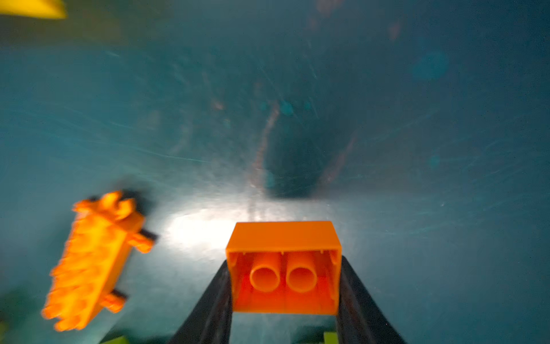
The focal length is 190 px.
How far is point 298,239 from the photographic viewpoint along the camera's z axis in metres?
0.077

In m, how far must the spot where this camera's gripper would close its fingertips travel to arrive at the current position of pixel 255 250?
0.027

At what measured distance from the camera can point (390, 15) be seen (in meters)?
0.107

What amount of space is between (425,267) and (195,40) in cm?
20.9

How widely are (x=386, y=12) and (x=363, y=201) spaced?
0.105 metres

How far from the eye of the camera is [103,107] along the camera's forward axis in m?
0.131

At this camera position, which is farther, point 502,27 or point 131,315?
point 131,315

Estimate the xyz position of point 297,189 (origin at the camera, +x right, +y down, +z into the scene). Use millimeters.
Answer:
(15, 19, 132)

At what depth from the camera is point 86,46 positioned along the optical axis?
0.123 m

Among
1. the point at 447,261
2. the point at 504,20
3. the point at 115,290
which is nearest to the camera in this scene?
the point at 504,20

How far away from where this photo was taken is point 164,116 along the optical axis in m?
0.129

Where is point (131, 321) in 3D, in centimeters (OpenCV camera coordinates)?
(-12.7, 13.3, 17.0)

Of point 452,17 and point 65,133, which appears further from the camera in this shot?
point 65,133

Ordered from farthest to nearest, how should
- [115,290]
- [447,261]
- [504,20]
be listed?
[115,290]
[447,261]
[504,20]

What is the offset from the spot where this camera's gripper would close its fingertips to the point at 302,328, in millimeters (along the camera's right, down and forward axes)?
(23, 78, 62)

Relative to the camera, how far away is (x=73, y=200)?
0.489 feet

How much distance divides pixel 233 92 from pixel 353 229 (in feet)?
0.387

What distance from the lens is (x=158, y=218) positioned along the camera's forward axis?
0.479 feet

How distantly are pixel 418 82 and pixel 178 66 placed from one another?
145 millimetres

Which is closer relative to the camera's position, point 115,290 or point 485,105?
point 485,105

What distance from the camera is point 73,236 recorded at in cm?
13.5

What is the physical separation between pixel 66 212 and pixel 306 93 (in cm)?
20.2

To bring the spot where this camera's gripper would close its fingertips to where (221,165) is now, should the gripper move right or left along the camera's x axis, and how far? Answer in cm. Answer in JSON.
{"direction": "left", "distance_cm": 3.6}

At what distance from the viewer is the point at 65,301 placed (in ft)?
0.480

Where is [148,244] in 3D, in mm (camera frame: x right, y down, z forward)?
(-94, 59, 143)

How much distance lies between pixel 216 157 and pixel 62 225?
14.2cm

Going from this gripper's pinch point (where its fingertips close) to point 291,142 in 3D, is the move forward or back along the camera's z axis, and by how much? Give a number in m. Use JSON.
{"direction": "forward", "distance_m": 0.031}
